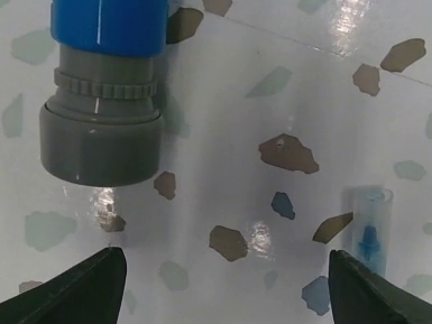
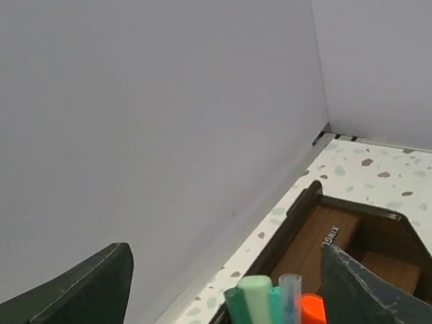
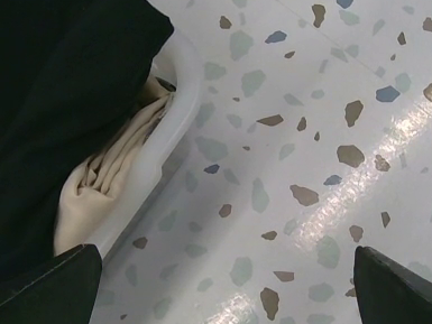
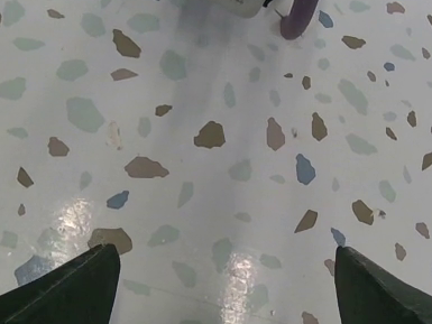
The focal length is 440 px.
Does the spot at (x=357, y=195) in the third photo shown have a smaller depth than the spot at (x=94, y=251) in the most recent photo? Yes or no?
no
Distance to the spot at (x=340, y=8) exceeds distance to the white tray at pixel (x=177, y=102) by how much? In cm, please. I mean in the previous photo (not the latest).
10.3cm
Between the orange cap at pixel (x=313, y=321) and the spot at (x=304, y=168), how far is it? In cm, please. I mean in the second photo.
40.9cm
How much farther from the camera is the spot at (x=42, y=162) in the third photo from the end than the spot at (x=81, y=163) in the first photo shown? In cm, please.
26.5cm
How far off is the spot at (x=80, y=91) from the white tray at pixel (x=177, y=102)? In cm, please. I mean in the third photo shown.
4.8cm
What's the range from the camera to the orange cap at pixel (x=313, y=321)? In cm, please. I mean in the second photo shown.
25.6cm
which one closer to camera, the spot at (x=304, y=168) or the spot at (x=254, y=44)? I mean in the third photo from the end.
the spot at (x=254, y=44)
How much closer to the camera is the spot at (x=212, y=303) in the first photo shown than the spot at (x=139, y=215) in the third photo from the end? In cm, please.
29.6cm
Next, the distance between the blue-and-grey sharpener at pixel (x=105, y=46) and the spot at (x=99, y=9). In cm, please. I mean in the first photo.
0.8cm
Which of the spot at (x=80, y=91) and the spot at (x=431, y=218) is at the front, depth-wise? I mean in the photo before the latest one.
the spot at (x=80, y=91)
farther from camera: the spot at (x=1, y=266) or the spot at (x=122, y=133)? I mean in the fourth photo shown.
the spot at (x=122, y=133)
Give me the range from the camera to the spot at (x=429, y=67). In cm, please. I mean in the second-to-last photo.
28.9cm
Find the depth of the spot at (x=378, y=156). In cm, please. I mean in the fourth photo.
26.7cm
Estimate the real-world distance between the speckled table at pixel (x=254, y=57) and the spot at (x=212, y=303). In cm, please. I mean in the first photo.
9.4cm
